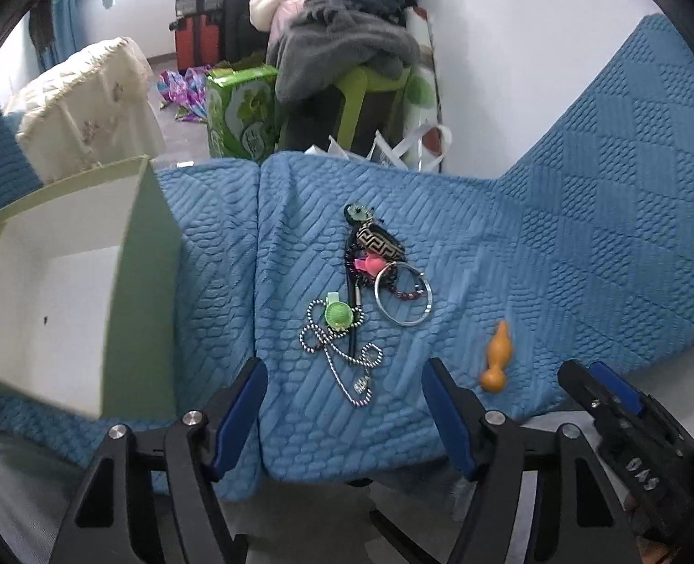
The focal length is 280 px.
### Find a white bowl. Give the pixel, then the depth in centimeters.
I don't see any white bowl in this image.

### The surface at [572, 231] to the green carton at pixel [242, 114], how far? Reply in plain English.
Measured in 3D, the distance from the surface at [572, 231] to the green carton at pixel [242, 114] is 79.0 centimeters.

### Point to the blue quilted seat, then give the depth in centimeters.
[556, 255], 30.7 centimeters

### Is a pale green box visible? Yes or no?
Yes

